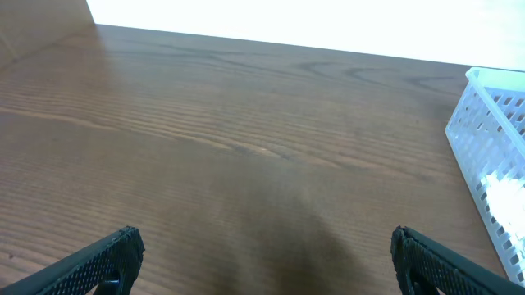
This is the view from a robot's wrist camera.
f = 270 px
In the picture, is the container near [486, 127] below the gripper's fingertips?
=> no
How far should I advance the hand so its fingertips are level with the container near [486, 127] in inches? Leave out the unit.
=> 7.4
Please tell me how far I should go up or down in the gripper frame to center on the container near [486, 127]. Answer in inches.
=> 1.2 down
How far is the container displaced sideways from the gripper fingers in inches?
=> 9.2 right
